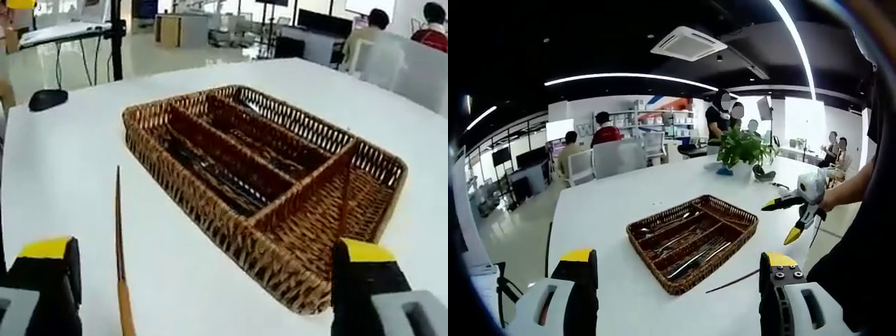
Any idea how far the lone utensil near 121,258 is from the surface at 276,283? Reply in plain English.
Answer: I'd say 13.7 centimeters.
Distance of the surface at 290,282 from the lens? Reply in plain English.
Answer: Close to 17.0 centimeters.
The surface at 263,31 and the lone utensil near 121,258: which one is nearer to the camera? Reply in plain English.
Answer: The nearer one is the lone utensil near 121,258.
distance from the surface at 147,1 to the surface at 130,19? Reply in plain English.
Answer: Roughly 64.0 centimeters in a straight line.
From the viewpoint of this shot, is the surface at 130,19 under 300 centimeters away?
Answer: No.
